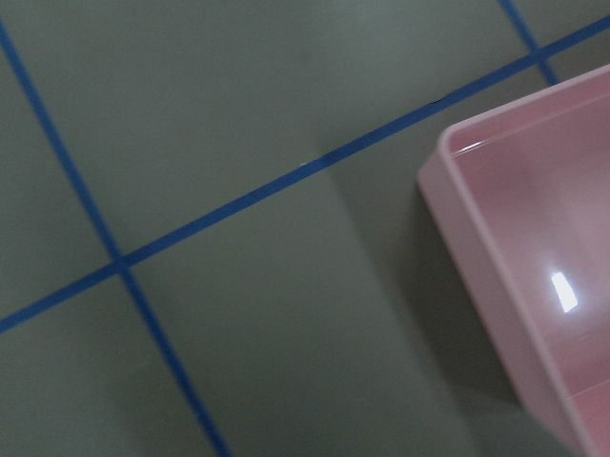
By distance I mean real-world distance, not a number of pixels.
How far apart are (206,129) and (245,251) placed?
0.11 metres

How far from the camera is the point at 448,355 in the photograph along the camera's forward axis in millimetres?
369

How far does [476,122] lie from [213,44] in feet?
0.76

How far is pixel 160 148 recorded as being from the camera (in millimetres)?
375

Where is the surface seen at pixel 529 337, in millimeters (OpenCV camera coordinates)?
(140, 67, 277)

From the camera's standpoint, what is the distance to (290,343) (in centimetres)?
36.9

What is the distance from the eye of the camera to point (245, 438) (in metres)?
0.37

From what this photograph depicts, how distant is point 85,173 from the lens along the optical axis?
0.37 metres

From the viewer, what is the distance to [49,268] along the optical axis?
37.0 cm

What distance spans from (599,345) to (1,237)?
1.676 ft

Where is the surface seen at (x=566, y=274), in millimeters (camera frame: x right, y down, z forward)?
(220, 37, 371)

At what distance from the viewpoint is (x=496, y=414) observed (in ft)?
1.21

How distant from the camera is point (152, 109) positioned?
37.6cm

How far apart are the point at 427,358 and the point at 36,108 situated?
39.3 centimetres

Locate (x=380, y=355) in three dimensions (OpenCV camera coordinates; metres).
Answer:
(0.063, 0.105, 0.370)

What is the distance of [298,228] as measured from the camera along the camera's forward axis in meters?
0.37

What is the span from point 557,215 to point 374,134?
0.553ft
